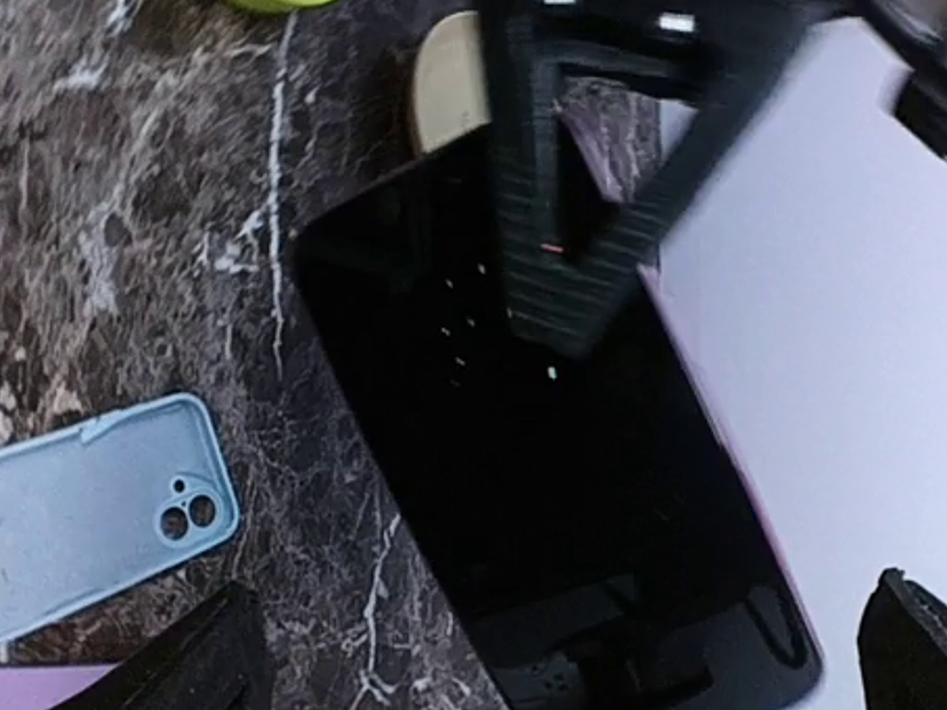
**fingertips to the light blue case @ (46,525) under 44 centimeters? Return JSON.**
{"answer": true}

